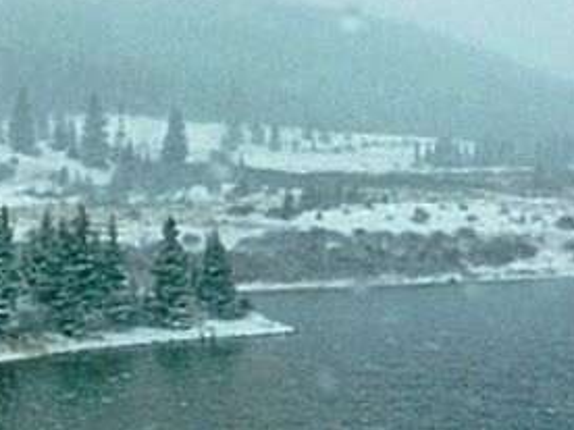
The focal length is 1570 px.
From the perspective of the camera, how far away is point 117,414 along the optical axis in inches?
2540

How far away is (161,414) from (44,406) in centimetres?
605

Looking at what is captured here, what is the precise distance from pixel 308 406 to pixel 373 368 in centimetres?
1294

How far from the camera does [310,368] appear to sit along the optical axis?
79.6 meters

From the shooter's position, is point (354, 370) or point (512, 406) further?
point (354, 370)

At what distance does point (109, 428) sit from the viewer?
60430 mm

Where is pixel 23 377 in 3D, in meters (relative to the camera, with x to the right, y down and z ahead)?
(-13.16, 8.11, 78.10)

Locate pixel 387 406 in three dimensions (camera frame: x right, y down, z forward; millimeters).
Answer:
(4221, 8014, 65850)

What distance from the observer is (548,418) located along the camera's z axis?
62.5 meters

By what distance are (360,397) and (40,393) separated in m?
14.9

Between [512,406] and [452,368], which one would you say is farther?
[452,368]

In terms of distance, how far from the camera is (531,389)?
71.0m

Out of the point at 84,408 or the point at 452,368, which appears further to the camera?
the point at 452,368

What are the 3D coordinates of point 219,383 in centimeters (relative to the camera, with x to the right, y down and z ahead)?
(-322, 801, 7451)

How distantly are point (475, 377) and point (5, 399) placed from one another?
2228cm

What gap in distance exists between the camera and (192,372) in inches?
3121

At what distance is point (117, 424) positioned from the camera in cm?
6159

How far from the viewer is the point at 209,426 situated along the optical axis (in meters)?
60.8

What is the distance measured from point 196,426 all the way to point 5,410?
992cm

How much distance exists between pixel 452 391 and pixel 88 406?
16199 millimetres

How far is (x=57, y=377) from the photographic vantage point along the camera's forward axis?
257ft
